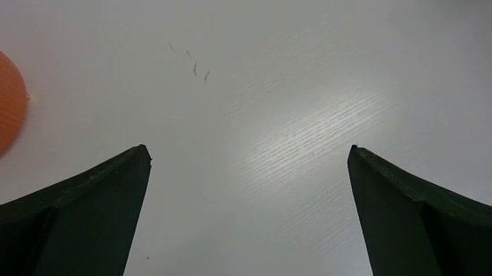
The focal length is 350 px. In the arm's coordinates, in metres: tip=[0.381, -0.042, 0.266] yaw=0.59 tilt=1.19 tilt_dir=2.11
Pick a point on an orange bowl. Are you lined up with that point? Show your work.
Orange bowl: pixel (3, 103)
Going straight down, the gripper lands at: (230, 198)
Gap right in the image: about -0.216 m
Gap up in the image: about 0.081 m
Image right, in the arm's axes = (cos(yaw), sin(yaw)) = (cos(0.59), sin(0.59)) = (0.831, 0.556)
Image up, in the arm's axes = (-sin(yaw), cos(yaw)) = (-0.556, 0.831)
Move = gap right * image right + gap up * image up = -0.216 * (0.831, 0.556) + 0.081 * (-0.556, 0.831) = (-0.225, -0.053) m
Goal = tip + move = (0.381, -0.042) + (-0.225, -0.053) = (0.156, -0.095) m
Length of the move = sqrt((-0.225)^2 + (-0.053)^2) = 0.231 m
Lined up (within 0.02 m)? 0.231 >= 0.02, so no
